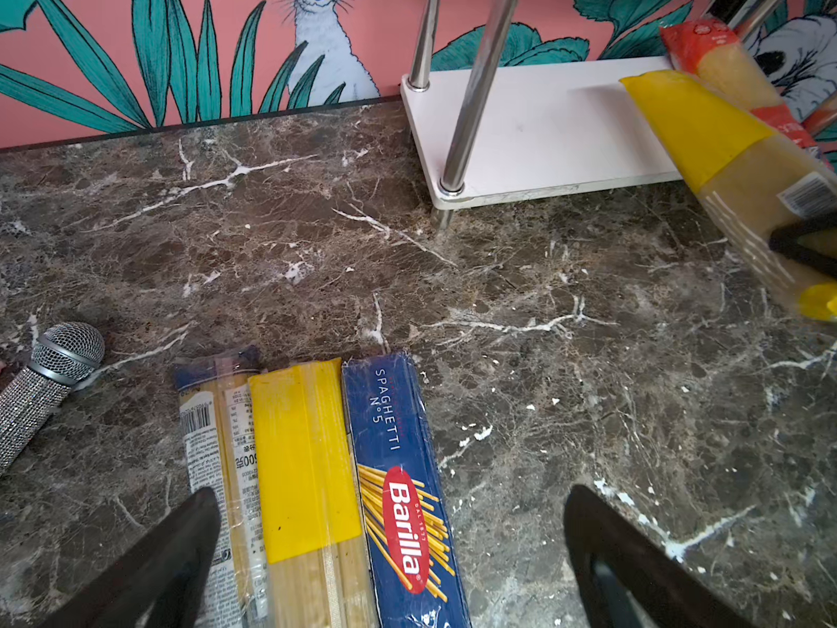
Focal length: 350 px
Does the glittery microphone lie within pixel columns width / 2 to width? no
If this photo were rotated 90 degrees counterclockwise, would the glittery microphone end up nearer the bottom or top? bottom
